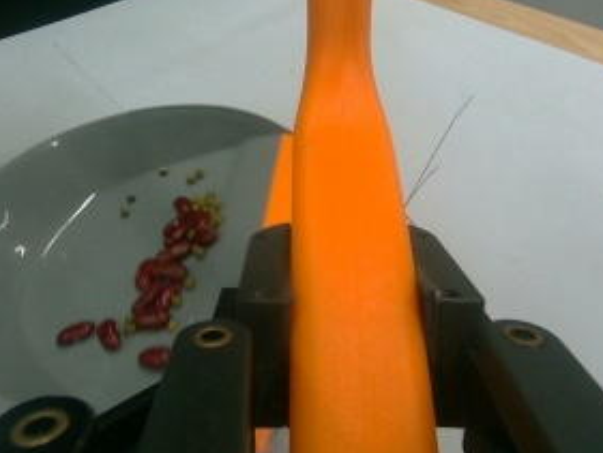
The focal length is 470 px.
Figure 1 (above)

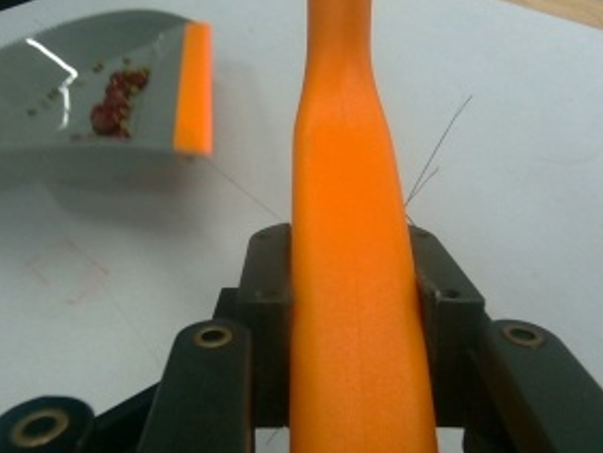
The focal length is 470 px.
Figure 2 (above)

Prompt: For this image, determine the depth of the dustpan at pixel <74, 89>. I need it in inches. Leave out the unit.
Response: 11.9

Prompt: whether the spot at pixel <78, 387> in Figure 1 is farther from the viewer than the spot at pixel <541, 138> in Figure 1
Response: no

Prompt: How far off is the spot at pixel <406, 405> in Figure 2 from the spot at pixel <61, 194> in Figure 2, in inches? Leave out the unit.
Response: 10.5

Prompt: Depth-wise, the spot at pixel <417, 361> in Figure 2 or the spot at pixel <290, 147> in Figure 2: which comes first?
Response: spot at pixel <417, 361> in Figure 2

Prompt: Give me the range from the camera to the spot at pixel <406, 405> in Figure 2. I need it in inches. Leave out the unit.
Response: 2.8

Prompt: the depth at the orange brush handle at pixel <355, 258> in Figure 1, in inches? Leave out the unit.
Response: 3.4

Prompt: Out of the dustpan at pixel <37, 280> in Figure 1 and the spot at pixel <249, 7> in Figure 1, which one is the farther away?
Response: spot at pixel <249, 7> in Figure 1

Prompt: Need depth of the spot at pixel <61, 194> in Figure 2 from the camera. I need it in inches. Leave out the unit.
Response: 11.0

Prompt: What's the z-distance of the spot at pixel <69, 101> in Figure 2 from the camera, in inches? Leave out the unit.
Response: 11.6

